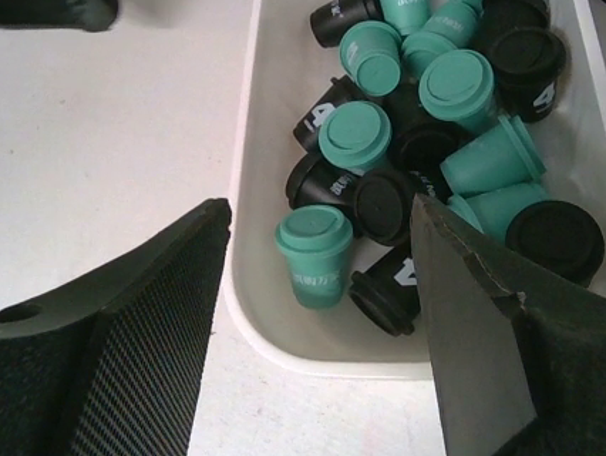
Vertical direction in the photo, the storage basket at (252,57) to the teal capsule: down.
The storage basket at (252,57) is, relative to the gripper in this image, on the left.
